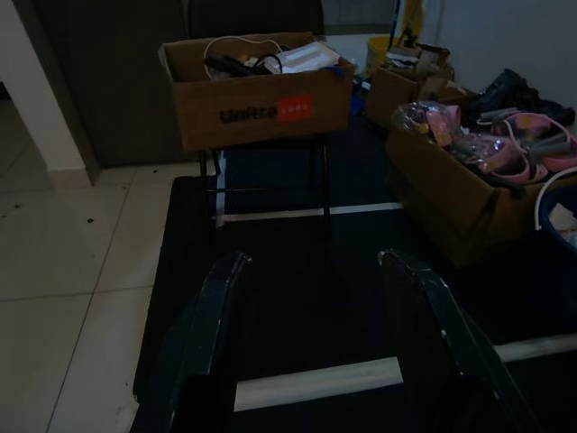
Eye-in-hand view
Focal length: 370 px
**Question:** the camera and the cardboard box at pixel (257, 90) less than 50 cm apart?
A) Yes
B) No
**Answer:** B

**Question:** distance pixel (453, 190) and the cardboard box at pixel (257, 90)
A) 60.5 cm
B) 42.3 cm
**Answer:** A

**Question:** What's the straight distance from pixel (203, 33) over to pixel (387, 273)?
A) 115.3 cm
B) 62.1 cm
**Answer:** A

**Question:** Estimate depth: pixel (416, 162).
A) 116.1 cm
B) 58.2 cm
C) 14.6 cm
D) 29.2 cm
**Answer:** A

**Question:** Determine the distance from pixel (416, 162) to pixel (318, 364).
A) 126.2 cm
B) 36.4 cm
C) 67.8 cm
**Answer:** C

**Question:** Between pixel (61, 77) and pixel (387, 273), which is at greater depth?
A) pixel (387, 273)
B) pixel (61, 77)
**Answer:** B

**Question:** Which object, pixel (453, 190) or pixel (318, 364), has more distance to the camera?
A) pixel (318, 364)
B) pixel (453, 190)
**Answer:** B

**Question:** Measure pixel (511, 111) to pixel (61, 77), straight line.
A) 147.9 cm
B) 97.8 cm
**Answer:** A

